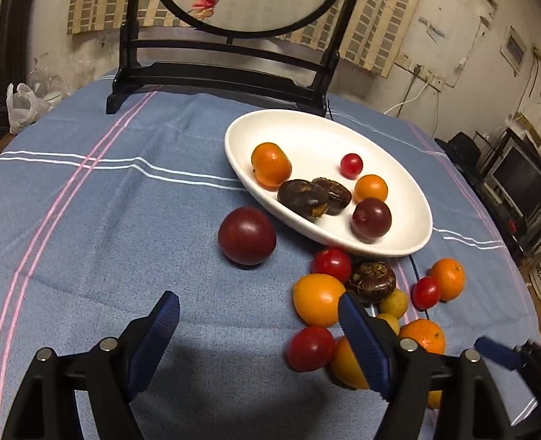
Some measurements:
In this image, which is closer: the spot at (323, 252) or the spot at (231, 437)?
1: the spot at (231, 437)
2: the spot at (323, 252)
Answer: 1
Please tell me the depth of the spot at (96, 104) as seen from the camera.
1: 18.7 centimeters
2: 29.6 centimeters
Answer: 2
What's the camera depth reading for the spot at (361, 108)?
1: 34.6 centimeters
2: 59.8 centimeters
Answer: 2
